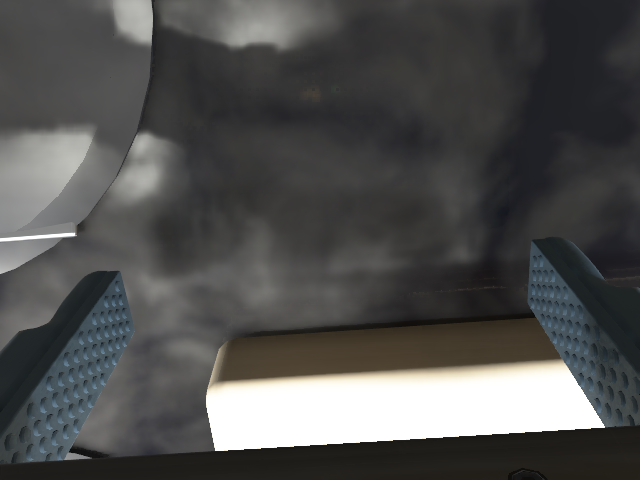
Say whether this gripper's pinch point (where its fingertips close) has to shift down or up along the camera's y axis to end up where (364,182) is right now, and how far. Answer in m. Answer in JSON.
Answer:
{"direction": "up", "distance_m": 0.030}

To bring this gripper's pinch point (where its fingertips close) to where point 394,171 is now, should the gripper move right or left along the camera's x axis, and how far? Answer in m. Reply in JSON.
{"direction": "right", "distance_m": 0.021}

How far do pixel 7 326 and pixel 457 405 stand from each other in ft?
0.495

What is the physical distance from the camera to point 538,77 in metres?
0.166

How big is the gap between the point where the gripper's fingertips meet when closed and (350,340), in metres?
0.038

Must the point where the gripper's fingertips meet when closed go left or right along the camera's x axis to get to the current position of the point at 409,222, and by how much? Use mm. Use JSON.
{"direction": "right", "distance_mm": 26}

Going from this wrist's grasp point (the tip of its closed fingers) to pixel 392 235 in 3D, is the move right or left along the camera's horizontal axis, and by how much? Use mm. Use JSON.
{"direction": "right", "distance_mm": 21}

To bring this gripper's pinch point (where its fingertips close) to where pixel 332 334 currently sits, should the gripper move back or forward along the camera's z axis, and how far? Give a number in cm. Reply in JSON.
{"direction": "forward", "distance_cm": 3.5}

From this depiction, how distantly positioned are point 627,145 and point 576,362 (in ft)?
0.255

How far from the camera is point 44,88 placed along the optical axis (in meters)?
0.164

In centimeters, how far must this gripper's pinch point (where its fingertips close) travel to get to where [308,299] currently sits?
3.3

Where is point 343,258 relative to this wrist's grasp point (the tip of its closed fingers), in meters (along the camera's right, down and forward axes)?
(0.006, -0.007, 0.026)

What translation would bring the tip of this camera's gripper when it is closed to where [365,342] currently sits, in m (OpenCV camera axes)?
(0.013, 0.021, 0.029)

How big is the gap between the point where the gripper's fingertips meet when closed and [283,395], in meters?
0.038

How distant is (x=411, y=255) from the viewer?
188mm

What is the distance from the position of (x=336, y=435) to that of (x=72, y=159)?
0.374 ft

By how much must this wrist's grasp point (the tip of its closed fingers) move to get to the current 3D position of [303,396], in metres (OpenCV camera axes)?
(-0.006, 0.034, 0.013)

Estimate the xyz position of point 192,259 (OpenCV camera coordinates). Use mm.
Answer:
(-41, 6, 190)

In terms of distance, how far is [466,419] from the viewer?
0.581 feet

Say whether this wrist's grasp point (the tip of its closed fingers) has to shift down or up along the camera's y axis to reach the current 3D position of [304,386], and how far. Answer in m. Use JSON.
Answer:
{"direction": "down", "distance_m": 0.031}
